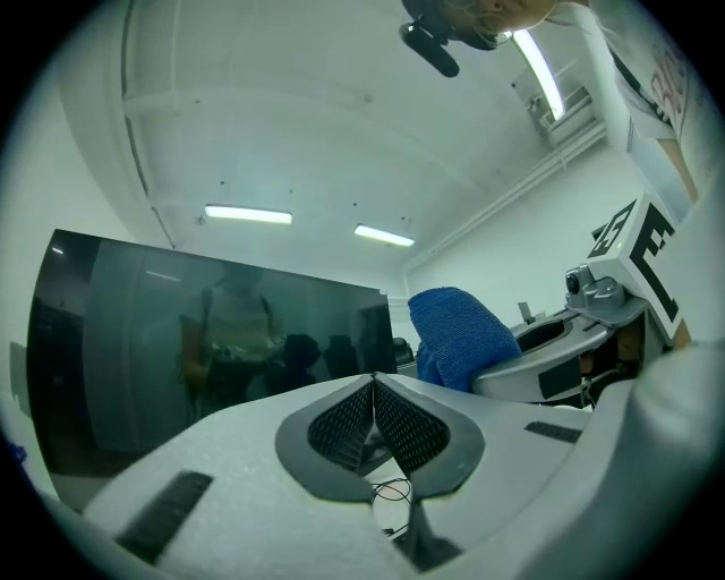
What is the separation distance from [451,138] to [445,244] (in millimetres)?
1929

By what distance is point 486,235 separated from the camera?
2.638 m

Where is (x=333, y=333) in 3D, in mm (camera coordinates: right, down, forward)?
(-59, 74, 281)

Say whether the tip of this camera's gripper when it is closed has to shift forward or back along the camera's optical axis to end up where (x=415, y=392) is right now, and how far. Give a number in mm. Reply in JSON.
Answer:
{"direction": "back", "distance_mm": 30}

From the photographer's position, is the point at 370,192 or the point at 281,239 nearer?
the point at 370,192

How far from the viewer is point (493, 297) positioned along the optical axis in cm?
253.3

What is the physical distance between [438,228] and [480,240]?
3.579 feet

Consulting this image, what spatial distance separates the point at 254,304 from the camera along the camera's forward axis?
20.5 centimetres

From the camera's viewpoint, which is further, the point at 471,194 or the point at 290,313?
the point at 471,194

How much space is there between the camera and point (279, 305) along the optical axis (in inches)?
9.04

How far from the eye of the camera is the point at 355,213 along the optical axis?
297.1cm

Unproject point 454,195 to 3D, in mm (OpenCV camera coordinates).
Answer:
(1598, -1754, 2752)

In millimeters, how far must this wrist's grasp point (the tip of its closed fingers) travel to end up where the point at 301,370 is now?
170

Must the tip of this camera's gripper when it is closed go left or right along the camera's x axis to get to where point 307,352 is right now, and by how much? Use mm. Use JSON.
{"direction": "left", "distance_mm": 100}

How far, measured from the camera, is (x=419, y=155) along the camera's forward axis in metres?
2.030

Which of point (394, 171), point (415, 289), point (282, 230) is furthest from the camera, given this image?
point (415, 289)

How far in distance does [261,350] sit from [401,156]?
2760 millimetres

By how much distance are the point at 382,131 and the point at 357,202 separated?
121.5cm

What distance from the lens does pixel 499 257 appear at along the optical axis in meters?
2.460

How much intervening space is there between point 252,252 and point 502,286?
4537 mm

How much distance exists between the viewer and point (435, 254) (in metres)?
3.561

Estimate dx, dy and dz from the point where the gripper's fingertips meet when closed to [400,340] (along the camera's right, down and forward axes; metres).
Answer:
(0.428, 0.643, 2.163)

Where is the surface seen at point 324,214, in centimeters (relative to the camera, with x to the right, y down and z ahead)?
(-78.5, -134.1, 285.9)

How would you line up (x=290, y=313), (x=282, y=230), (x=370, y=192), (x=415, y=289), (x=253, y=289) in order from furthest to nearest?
(x=415, y=289), (x=282, y=230), (x=370, y=192), (x=290, y=313), (x=253, y=289)

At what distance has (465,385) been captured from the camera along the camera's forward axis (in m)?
0.110

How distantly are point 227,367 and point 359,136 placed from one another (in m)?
2.551
